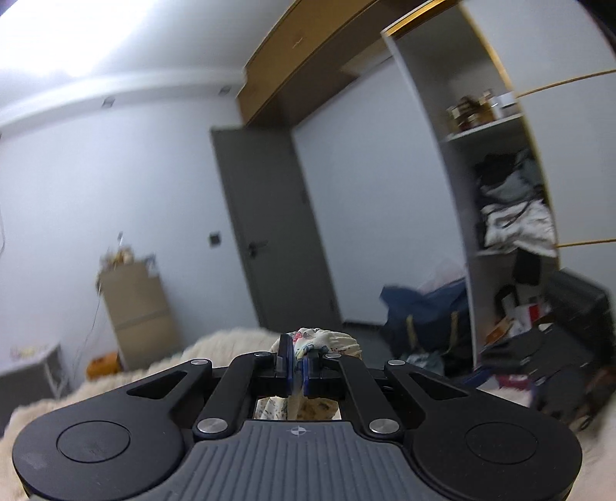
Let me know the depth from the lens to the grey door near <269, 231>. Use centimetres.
218.8
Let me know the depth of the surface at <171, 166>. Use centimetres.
184.2
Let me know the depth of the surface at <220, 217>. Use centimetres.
201.3
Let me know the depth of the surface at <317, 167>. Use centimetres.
218.9
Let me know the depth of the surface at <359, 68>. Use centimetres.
147.3
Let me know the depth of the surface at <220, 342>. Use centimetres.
82.3
